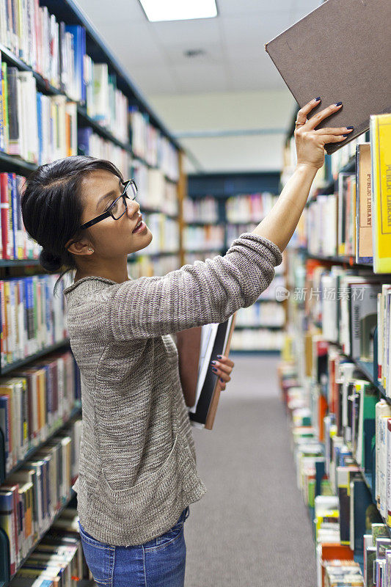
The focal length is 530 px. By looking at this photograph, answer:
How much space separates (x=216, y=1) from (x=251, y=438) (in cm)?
268

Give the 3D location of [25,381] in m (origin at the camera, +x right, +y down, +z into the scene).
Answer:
(-0.54, 0.28, 1.68)

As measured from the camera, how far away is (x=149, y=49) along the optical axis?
385cm

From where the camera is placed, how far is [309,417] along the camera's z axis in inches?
121

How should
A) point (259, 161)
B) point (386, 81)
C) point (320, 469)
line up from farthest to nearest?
point (259, 161) → point (320, 469) → point (386, 81)

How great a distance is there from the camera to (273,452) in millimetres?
3363

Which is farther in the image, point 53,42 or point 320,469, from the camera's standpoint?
point 320,469

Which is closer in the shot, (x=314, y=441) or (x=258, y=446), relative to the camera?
(x=314, y=441)

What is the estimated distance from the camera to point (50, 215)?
0.98 m

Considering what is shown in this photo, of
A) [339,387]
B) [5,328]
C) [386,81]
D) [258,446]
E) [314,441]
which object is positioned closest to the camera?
[386,81]

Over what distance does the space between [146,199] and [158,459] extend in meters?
2.97

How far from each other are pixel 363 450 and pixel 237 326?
5.34 m

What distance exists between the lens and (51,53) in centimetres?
187

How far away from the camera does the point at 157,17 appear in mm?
2875

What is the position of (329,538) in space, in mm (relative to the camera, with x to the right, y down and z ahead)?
(457, 833, 1797)

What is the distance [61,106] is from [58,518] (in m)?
1.55

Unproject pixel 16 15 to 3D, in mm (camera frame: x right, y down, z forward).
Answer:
(-538, -834, 1587)

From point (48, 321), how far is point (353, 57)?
4.58 feet

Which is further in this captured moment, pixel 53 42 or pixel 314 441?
pixel 314 441

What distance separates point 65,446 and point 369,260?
1.36m

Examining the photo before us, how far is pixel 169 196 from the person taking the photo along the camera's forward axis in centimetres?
487

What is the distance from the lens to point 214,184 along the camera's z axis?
6961 mm

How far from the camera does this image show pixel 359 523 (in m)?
1.58
